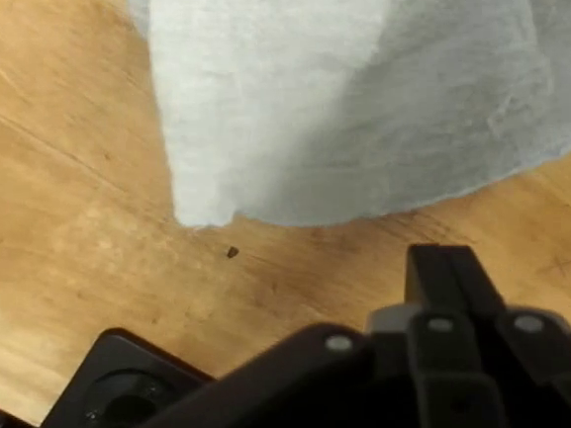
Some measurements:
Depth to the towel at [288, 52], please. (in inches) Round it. About 7 in
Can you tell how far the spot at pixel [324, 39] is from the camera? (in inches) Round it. About 7 in
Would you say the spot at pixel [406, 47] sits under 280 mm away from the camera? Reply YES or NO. YES
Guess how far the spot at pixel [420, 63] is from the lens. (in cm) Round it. About 17 cm
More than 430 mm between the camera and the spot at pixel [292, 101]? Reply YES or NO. NO
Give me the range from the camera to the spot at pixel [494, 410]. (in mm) About 96 mm
